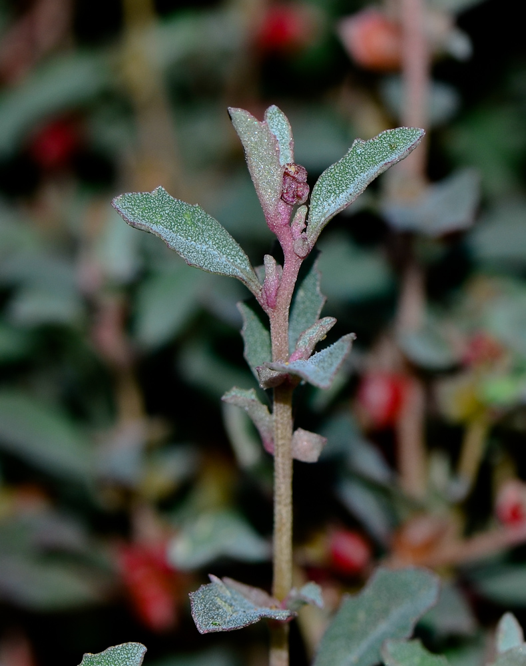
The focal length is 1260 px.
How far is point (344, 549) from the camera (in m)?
0.104
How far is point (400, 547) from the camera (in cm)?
10.7
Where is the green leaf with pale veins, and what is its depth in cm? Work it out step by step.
Location: (188, 234)
Edges: (124, 194), (260, 284)
Span in the image = √((260 − 124)² + (284 − 194)²) = 163 px
True span ≈ 1.0 cm
Distance from the camera = focal length × true span ÷ span in the image = 1260 × 1.0 ÷ 163 = 7.7 cm
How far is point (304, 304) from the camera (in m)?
0.084
